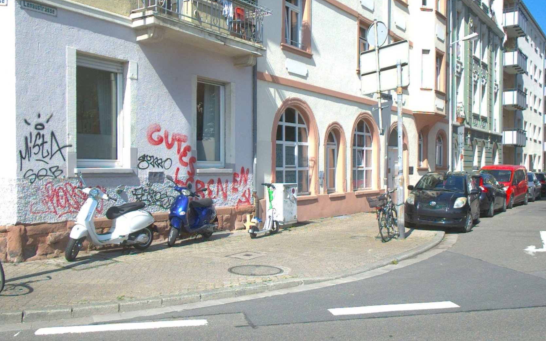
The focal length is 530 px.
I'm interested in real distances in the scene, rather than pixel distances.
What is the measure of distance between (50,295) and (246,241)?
532 centimetres

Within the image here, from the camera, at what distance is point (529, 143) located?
48404mm

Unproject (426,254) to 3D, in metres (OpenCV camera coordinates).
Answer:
(3.01, 1.57, 10.36)

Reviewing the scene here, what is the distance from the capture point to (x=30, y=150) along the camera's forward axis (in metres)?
8.64

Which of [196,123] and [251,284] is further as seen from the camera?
[196,123]

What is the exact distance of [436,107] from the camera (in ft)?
77.4

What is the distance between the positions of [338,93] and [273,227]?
21.4ft

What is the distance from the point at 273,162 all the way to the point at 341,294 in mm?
7798

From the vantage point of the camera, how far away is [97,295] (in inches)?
260

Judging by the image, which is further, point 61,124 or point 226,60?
point 226,60

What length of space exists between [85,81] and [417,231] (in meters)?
8.79

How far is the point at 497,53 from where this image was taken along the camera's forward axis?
3796cm

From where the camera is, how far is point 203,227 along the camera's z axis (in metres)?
11.1

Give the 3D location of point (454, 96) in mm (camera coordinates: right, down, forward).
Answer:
(9879, -3849, 28712)

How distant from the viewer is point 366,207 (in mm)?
19265

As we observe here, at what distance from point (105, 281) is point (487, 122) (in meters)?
32.9

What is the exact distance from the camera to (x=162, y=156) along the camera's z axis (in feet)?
36.5

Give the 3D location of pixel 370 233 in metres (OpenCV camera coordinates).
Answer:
(2.40, 1.48, 13.03)

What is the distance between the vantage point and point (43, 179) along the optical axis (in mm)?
8865

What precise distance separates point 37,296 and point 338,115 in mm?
12527

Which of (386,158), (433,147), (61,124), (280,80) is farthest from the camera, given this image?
(433,147)

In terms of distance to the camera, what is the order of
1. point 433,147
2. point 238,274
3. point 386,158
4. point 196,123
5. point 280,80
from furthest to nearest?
point 433,147, point 386,158, point 280,80, point 196,123, point 238,274

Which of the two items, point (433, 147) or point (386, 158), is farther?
point (433, 147)
